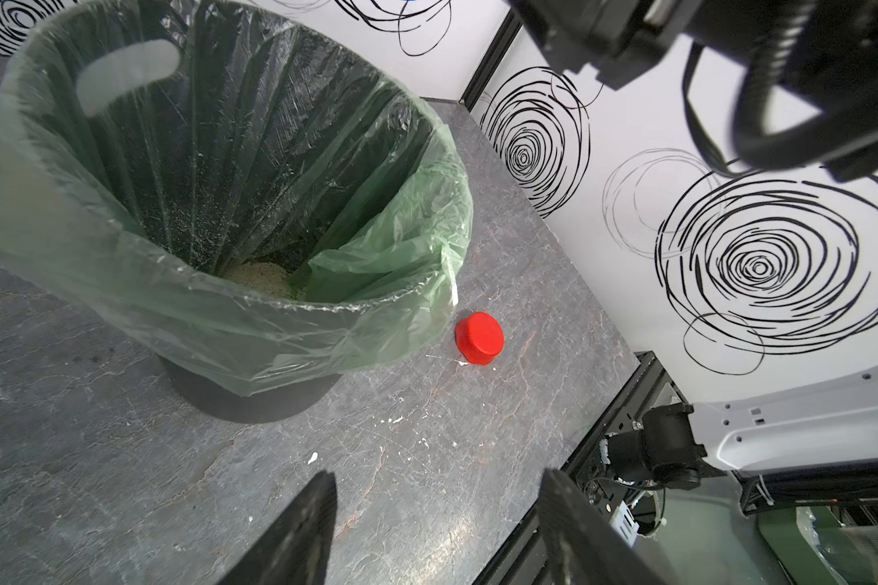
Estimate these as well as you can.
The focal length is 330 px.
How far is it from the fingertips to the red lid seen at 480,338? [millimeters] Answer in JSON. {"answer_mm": 376}
